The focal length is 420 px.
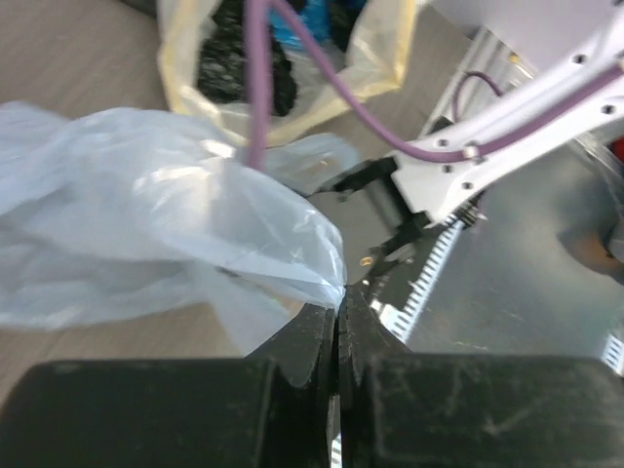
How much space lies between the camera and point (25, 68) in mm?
502

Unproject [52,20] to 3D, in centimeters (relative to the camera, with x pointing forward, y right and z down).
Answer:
(51.9, -30.6, -25.2)

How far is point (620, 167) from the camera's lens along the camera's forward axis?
752mm

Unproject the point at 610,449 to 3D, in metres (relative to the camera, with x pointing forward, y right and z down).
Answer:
(0.028, 0.021, 0.015)

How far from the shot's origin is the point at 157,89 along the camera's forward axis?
540 millimetres

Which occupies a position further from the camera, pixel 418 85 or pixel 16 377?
pixel 418 85

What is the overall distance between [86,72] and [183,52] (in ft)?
0.439

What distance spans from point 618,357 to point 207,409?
86.2 cm

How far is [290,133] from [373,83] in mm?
119

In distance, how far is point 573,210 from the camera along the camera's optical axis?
0.705m

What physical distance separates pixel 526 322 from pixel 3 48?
2.560ft

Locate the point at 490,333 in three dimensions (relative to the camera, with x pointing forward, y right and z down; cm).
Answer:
(61.4, 27.0, 15.1)

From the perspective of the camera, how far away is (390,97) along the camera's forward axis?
0.637 metres

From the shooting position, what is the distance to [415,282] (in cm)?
59.1

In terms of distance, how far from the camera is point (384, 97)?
0.634m

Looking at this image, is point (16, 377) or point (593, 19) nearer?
point (16, 377)

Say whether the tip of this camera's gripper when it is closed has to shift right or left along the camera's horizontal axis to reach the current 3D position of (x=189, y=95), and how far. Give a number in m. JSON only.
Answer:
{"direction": "left", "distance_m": 0.155}

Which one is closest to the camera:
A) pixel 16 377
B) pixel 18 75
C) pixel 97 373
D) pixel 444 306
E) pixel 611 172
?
pixel 97 373

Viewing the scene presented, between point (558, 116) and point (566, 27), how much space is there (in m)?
0.536

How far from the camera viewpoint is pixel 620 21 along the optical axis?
0.716 feet

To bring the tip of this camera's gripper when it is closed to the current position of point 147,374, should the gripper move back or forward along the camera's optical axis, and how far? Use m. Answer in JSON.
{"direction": "back", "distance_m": 0.115}

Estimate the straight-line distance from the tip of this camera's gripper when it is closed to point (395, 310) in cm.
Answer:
44.8

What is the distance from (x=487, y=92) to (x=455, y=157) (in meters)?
0.505

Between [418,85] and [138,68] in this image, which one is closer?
[138,68]

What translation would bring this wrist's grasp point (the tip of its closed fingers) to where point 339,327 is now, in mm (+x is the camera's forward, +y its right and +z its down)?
(-48, -2, 4)

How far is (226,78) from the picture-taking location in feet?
1.722

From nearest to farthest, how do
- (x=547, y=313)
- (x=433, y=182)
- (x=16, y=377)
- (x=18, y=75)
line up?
(x=433, y=182), (x=16, y=377), (x=18, y=75), (x=547, y=313)
